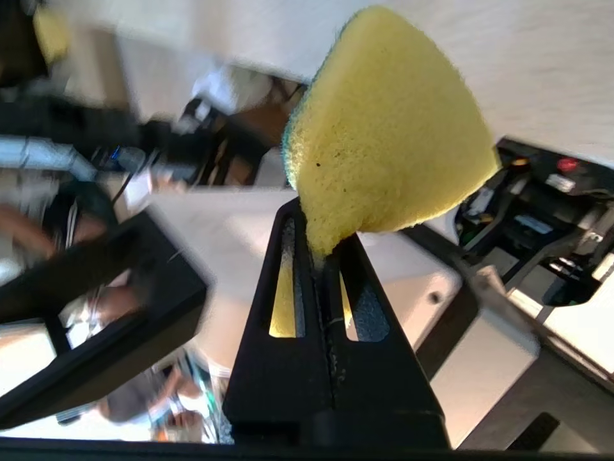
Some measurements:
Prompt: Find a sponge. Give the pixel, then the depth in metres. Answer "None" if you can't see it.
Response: x=385, y=130, 0.123 meters

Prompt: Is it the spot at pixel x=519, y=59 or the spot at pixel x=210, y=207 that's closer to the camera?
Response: Depth-wise, of the spot at pixel x=519, y=59 and the spot at pixel x=210, y=207, the nearer is the spot at pixel x=519, y=59.

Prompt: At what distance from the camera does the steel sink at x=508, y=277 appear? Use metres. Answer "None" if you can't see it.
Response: None

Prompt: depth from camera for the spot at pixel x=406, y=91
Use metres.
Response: From the lens, the spot at pixel x=406, y=91 is about 0.123 meters away.

